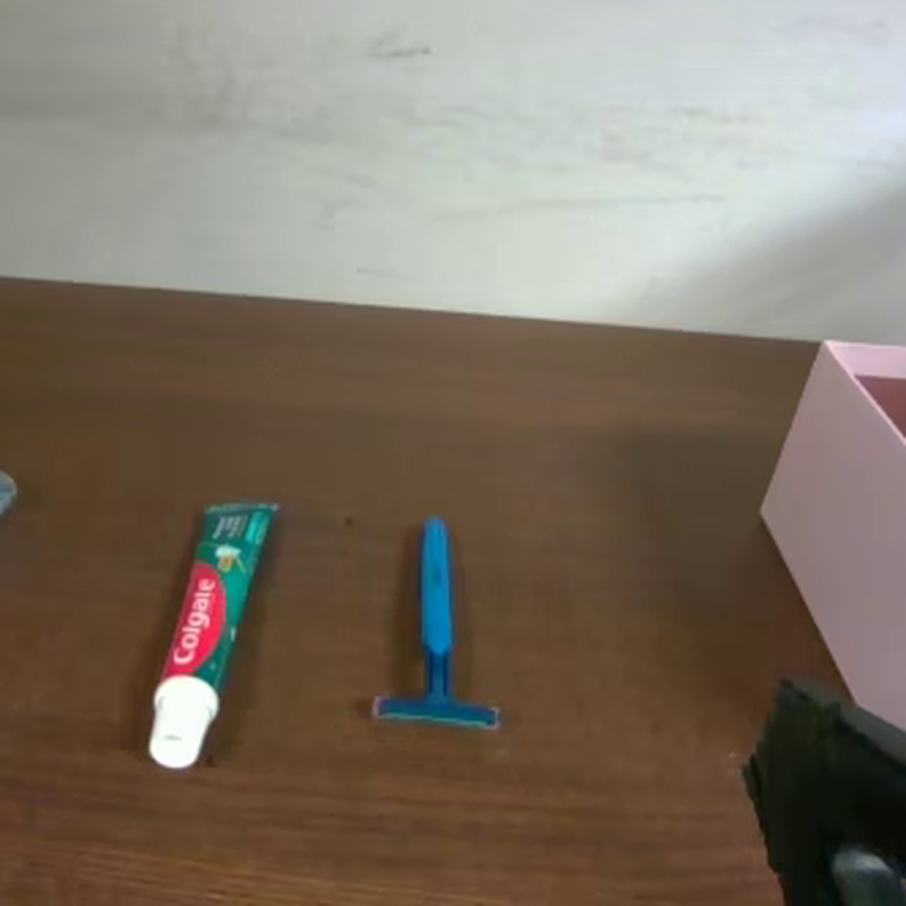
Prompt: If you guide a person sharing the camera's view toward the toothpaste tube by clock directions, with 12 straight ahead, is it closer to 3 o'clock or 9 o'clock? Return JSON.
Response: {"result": "9 o'clock"}

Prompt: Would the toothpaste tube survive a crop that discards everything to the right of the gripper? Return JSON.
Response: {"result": "yes"}

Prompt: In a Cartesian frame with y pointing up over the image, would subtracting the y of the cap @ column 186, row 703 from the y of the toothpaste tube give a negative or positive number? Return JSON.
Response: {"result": "positive"}

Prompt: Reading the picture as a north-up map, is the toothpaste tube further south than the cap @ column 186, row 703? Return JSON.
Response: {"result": "no"}

